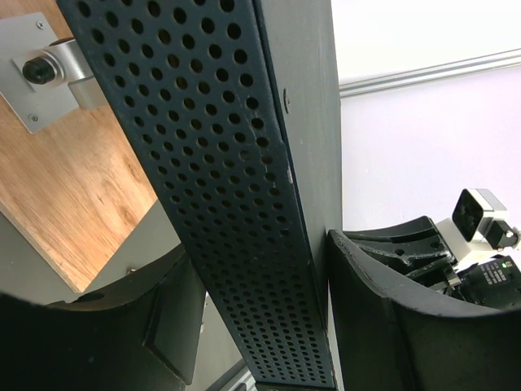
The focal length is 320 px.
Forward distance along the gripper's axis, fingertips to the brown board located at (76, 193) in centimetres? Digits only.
15.5
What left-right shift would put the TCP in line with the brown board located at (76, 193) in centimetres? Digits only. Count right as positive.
-22.1
